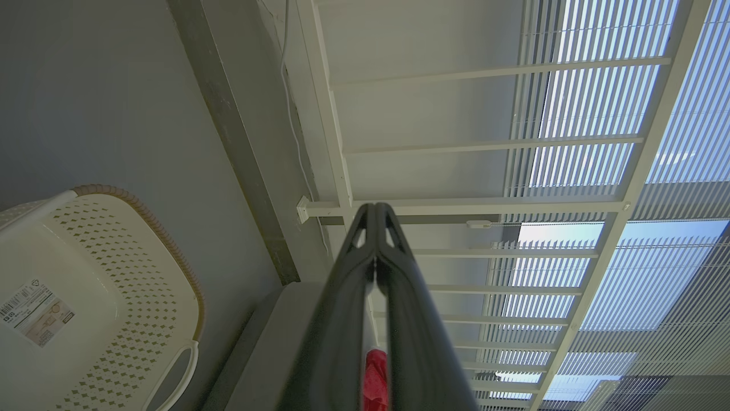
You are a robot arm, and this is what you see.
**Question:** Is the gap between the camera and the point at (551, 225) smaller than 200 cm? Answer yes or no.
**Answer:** Yes.

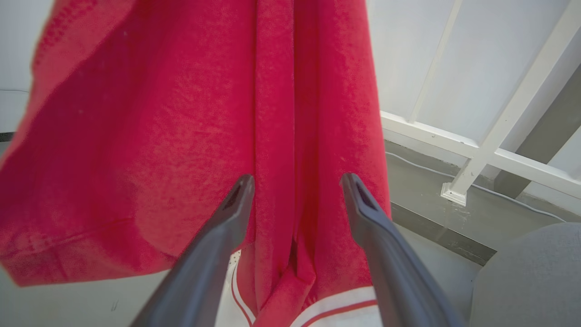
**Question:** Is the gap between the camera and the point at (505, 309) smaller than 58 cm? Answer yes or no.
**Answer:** Yes.

